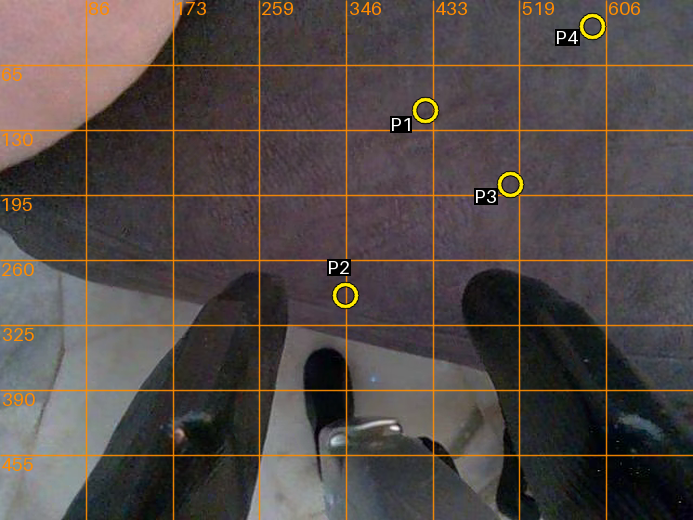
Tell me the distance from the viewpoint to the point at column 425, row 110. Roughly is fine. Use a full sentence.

The depth of the point at column 425, row 110 is 9 inches.

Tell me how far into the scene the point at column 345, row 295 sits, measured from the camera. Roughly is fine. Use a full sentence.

The camera's distance to the point at column 345, row 295 comes out to 10 inches.

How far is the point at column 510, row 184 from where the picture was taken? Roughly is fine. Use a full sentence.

The scene depth at the point at column 510, row 184 is 9 inches.

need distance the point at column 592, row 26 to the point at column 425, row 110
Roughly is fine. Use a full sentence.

distance from the point at column 592, row 26 to the point at column 425, row 110 is roughly 4 inches

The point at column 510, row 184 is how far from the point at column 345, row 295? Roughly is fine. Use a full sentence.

Going straight from the point at column 345, row 295 to the point at column 510, row 184 covers 4 inches.

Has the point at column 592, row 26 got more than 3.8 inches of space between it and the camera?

yes

